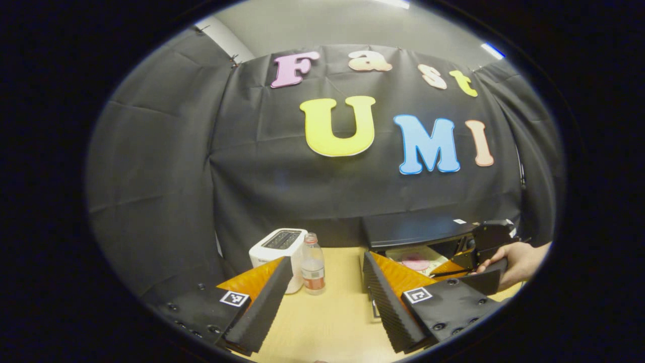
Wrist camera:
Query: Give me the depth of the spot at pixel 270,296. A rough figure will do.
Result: 77 millimeters
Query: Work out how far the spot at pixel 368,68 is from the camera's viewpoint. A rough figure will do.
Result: 666 millimeters
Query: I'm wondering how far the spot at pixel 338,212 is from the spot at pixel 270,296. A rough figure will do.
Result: 630 millimeters
